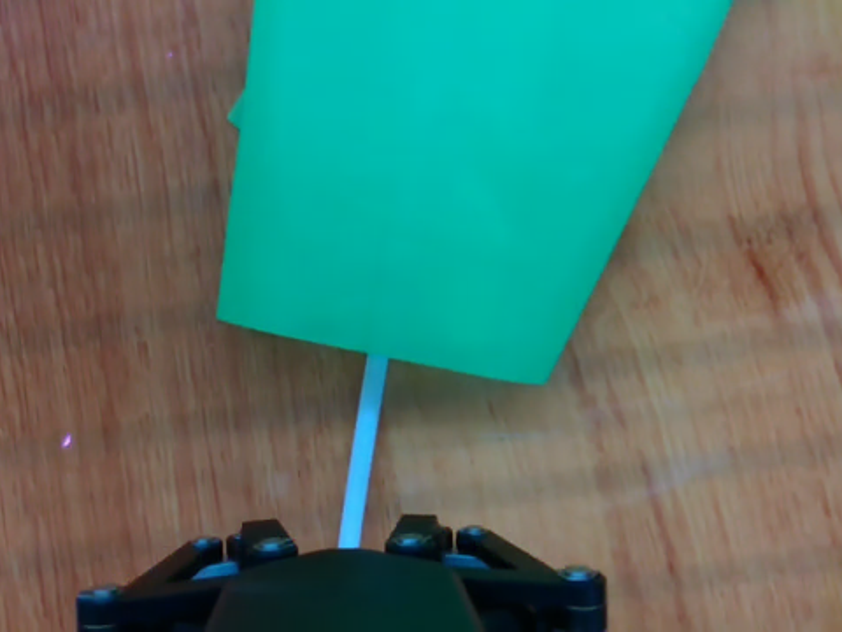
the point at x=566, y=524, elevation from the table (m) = 0.000
